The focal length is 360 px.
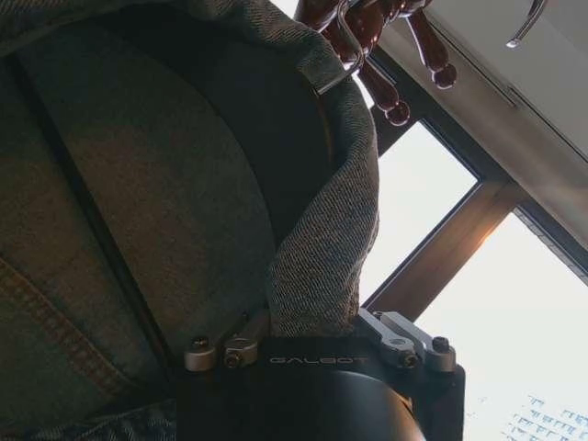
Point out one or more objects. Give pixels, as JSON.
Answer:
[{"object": "dark wooden coat stand", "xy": [368, 26]}, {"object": "jacket", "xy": [139, 211]}]

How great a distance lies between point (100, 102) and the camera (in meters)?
0.158
